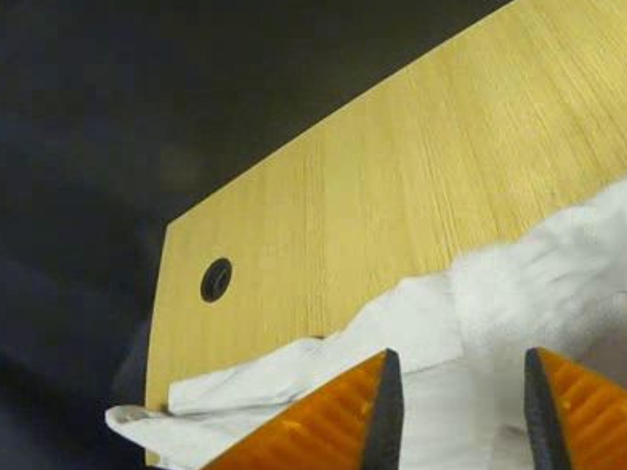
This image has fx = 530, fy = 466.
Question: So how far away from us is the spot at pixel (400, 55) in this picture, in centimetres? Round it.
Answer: 43 cm or so.

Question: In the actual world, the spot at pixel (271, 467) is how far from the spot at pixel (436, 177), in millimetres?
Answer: About 290 mm.

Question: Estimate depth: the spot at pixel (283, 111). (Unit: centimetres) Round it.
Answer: Depth: 49 cm.

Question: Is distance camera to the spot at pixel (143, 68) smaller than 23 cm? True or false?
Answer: false

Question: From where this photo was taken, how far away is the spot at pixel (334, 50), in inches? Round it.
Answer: Its depth is about 17 in.

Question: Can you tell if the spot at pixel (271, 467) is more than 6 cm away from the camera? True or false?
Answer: true

